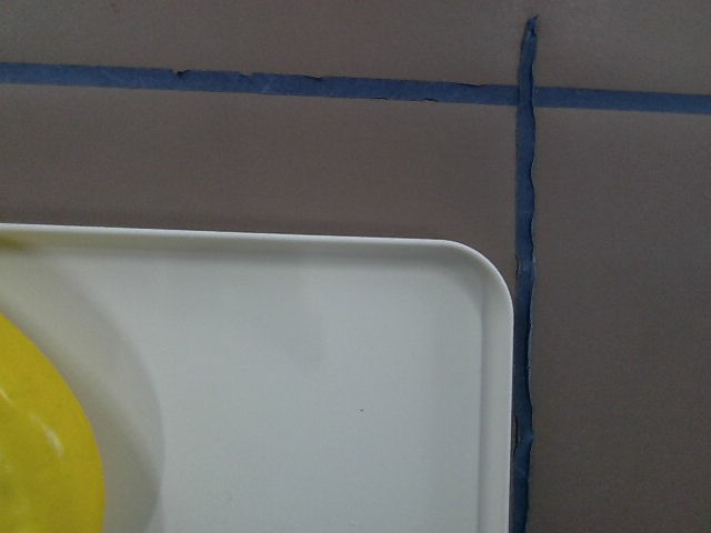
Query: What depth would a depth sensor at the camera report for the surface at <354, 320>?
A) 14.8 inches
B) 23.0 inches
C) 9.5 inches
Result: C) 9.5 inches
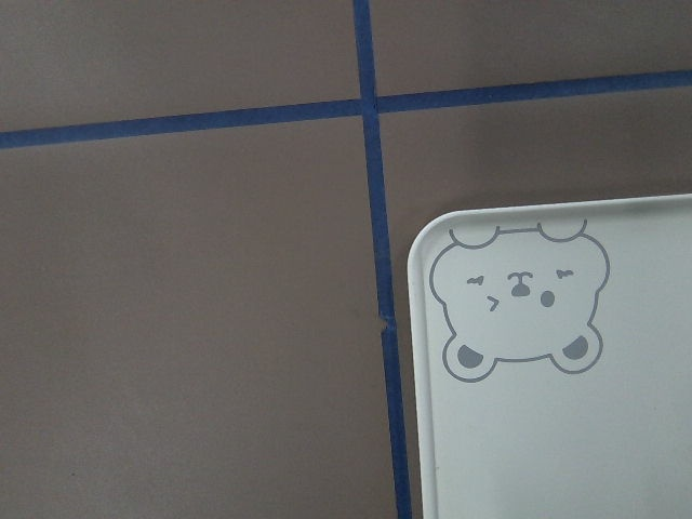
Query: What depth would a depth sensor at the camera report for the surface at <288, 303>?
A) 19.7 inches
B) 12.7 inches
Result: B) 12.7 inches
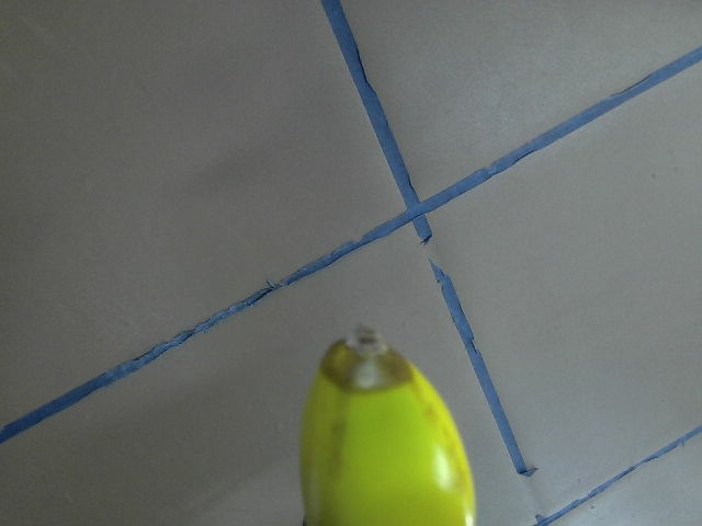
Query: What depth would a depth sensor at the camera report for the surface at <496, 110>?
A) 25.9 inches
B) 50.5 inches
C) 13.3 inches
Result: C) 13.3 inches
